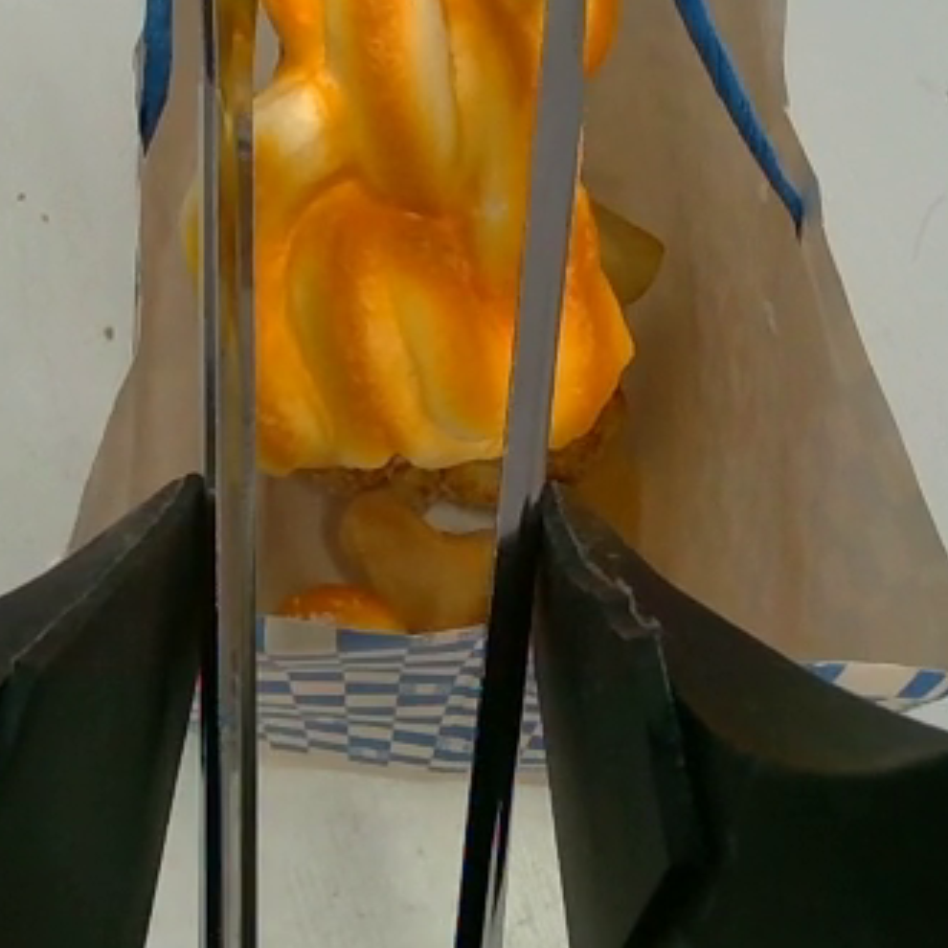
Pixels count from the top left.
<question>Relative to the gripper, how far over to the left or right is the braid at (403, 165), in millimetres? Use a full sentence.</question>
<answer>The left/right displacement of the braid at (403, 165) relative to the tool tip is 4 millimetres right.</answer>
<question>After a 100 millimetres push forward along its pointing axis, is the end effector still shy of the braid at (403, 165)?</question>
<answer>no</answer>
